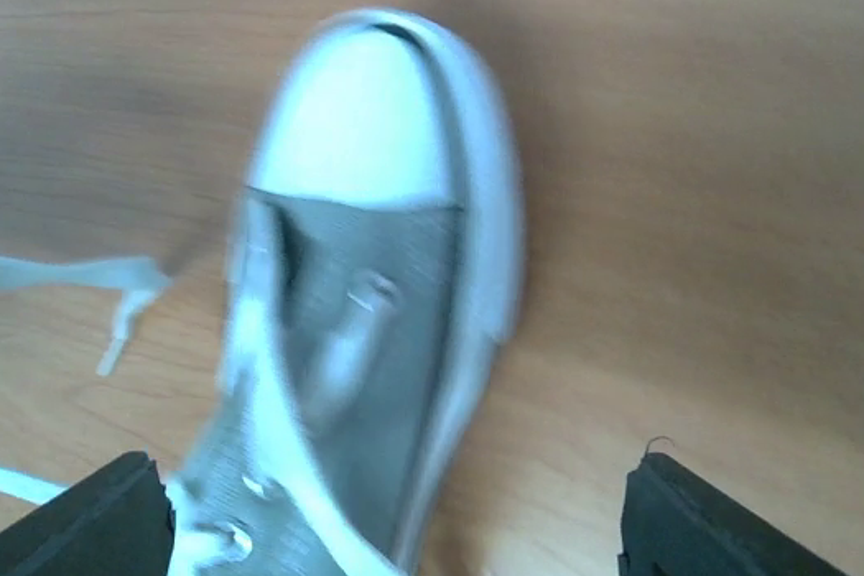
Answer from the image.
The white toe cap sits 16 centimetres from the camera.
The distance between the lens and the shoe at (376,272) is 15 centimetres.
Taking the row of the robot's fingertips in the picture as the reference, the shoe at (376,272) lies above it.
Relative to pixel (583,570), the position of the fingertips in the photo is higher.
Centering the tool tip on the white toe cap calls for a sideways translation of 1 centimetre to the left.
